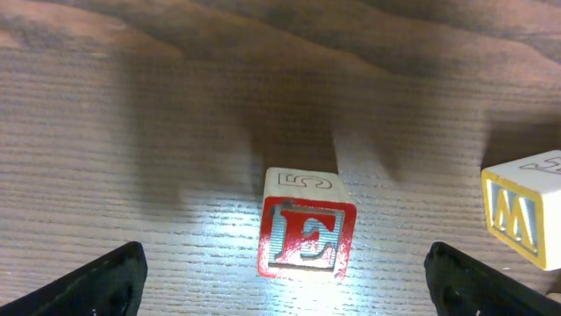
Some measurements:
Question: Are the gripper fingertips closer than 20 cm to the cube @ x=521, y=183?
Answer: Yes

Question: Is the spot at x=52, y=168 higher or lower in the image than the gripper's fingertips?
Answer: Higher

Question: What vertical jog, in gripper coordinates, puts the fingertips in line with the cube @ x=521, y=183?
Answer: 2.0 cm up

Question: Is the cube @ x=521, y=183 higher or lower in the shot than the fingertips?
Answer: Higher

